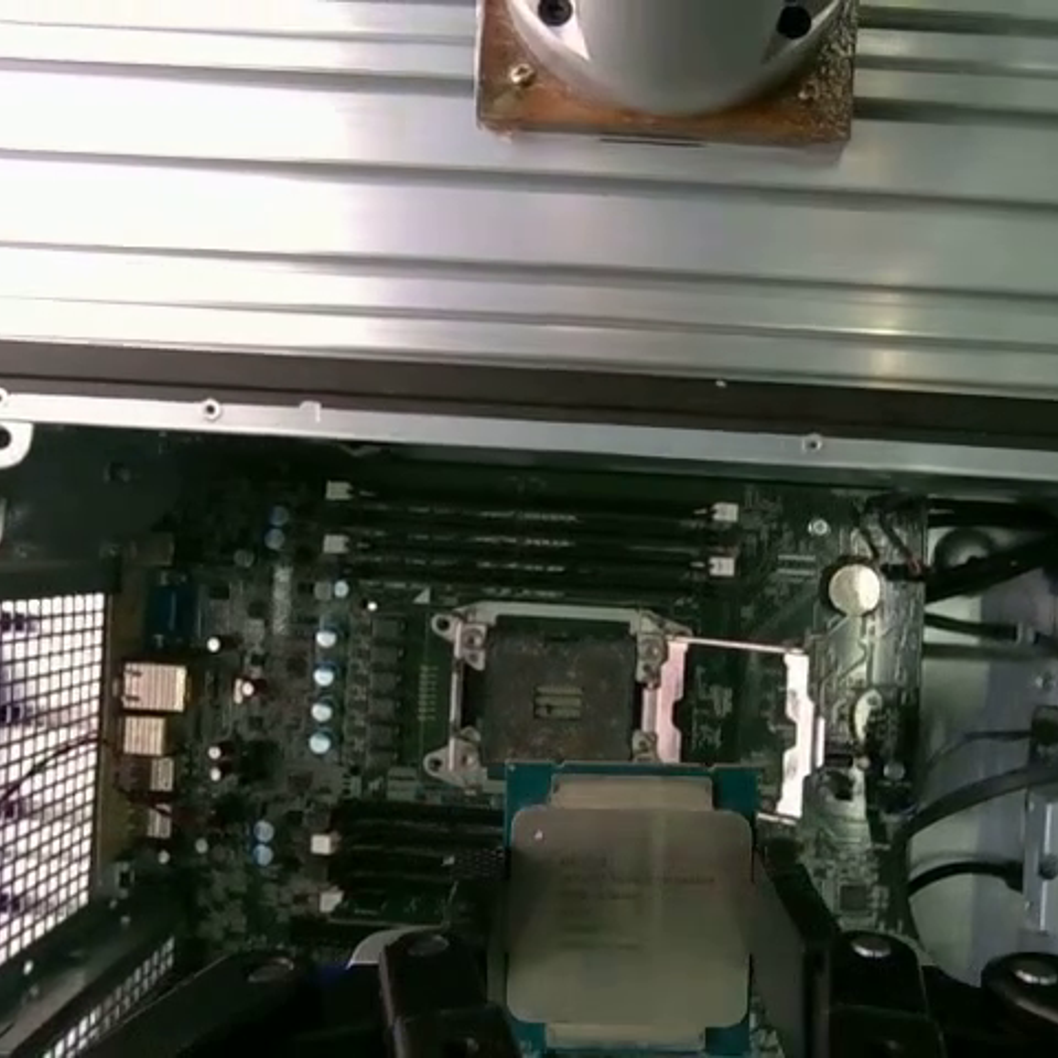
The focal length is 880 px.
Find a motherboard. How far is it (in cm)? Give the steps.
Location: (378, 627)
Endpoints: (123, 693), (916, 726)
Size in the image = √((916 - 123)² + (726 - 693)²) = 794 px
Actual size ≈ 30.3 cm
Distance = focal length × actual size / size in the image = 880 × 30.3 / 794 = 33.6 cm
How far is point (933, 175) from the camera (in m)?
0.373
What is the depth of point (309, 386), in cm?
19.9
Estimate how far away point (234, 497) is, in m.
0.348
